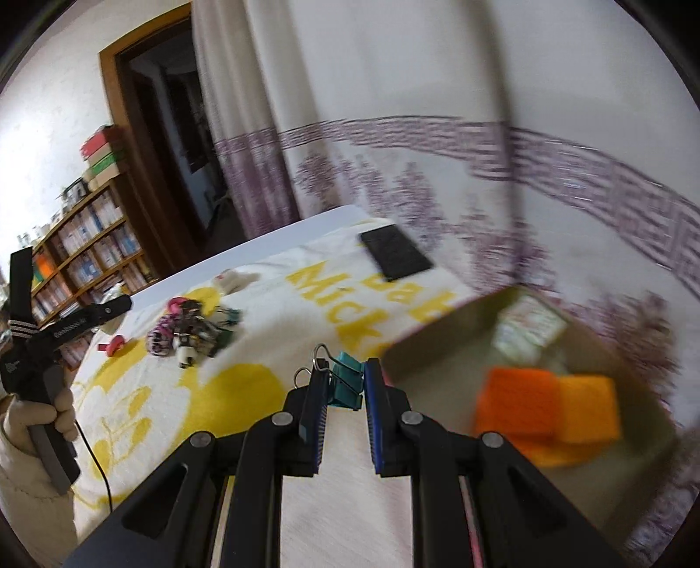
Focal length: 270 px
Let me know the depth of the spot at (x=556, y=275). around 181 millimeters
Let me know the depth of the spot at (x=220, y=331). around 359 millimeters
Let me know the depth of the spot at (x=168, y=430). around 241 millimeters
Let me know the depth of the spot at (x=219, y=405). around 263 millimeters
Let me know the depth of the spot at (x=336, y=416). around 229 millimeters
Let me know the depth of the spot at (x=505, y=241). around 210 millimeters
